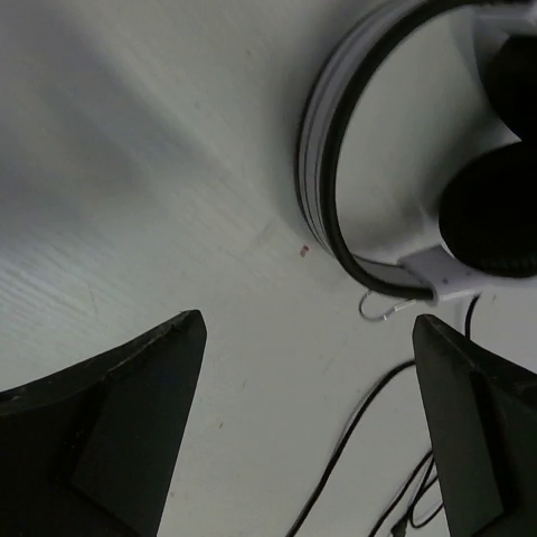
Input: Test item: indicate whether the black earcup @ (530, 207) is located left or right of the gripper.
Output: Right.
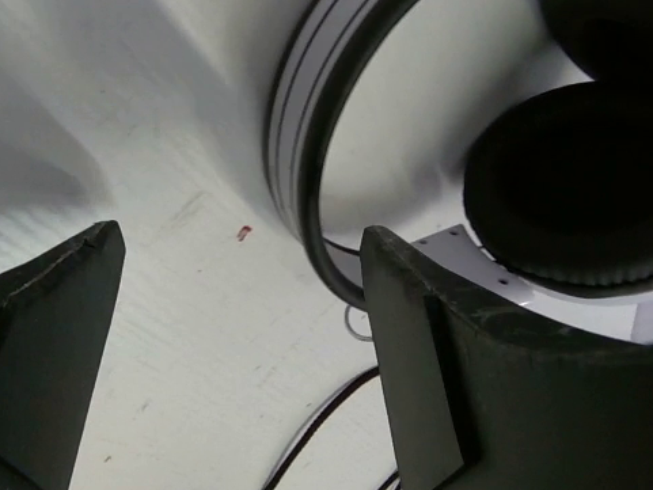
Input: Test item: indicate whether the black earcup @ (584, 181) is located left or right of the gripper.
Output: Right.
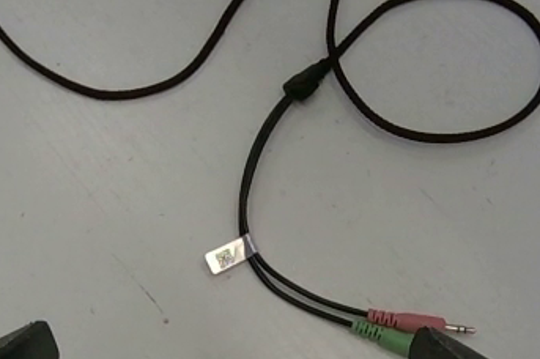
Input: Test item: indicate whether the pink plug is located left or right of the gripper.
Output: Right.
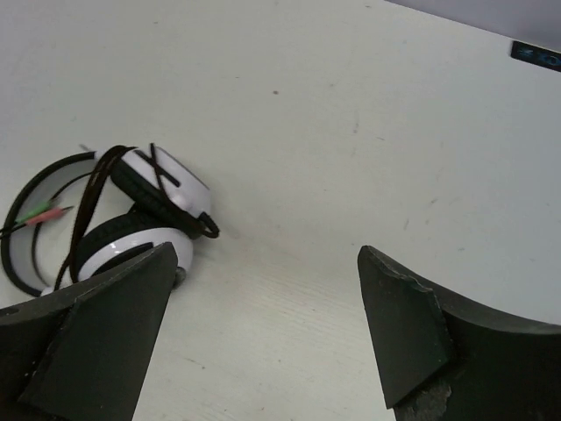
Input: Test item: indicate whether the headphones is located left or right of the gripper.
Output: Left.
